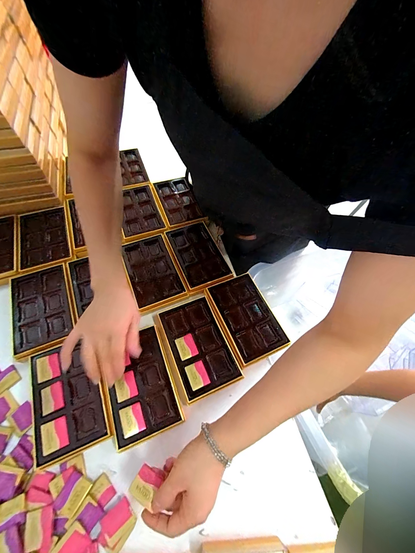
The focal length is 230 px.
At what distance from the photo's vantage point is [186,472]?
0.863ft

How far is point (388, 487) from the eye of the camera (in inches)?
25.65

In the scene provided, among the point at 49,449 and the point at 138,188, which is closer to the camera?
the point at 49,449

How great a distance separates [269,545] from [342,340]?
11.39 inches

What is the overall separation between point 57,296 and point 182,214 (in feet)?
1.072

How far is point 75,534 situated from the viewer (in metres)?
0.293

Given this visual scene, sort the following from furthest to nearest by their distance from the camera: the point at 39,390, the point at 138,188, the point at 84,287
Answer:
the point at 138,188, the point at 84,287, the point at 39,390

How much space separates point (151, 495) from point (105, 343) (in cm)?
19.7

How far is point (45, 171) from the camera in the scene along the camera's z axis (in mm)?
502

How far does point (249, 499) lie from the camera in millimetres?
337

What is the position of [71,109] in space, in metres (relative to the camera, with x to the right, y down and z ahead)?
(-0.174, -0.214, 0.292)

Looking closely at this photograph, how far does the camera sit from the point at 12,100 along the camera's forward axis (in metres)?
0.433

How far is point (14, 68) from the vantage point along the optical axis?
1.559 feet

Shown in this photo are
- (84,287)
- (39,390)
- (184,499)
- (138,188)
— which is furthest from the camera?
(138,188)

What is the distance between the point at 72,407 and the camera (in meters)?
0.352

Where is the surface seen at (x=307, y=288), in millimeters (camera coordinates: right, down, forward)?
(428, 53, 976)

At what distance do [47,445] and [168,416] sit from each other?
17.0cm

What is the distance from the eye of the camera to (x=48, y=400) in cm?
35.2

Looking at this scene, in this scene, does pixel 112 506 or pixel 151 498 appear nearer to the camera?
pixel 151 498

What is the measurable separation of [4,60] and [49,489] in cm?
74.7

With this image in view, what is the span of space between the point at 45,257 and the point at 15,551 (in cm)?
44.7

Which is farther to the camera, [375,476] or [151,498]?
[375,476]

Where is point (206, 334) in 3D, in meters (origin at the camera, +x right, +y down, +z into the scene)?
(-0.001, 0.108, 0.424)
